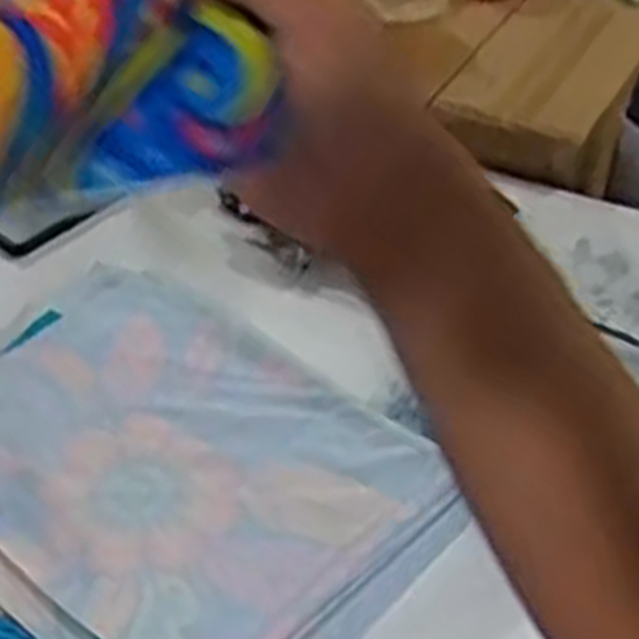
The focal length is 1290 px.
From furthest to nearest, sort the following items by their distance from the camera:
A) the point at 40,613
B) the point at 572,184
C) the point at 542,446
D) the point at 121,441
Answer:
the point at 572,184, the point at 121,441, the point at 40,613, the point at 542,446

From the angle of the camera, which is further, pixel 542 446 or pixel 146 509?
pixel 146 509

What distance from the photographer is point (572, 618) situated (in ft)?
1.422

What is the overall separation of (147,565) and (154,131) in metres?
0.442

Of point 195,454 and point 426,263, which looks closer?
point 426,263

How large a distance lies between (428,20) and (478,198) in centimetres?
91.2

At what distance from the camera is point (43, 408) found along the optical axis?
2.988 ft

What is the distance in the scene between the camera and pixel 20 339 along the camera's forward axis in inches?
38.06

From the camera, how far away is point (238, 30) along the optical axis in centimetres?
44.5

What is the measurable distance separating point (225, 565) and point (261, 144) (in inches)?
17.41

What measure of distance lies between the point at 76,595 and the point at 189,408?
172 millimetres

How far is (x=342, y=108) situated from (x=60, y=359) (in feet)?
1.875

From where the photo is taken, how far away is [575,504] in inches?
16.66

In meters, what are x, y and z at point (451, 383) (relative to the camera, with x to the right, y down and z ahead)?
(0.044, 0.022, 0.436)

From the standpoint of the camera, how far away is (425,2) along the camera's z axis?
1303mm

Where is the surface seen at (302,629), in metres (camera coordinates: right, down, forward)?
(-0.010, 0.188, 0.780)

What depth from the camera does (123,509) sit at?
0.861 metres

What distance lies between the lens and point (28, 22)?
1.167 feet

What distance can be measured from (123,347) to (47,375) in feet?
0.209

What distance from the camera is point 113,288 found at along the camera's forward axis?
3.363ft

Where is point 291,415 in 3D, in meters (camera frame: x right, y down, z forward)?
(-0.020, 0.068, 0.920)

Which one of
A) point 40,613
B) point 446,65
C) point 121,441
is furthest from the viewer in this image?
point 446,65

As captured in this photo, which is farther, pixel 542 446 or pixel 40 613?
pixel 40 613
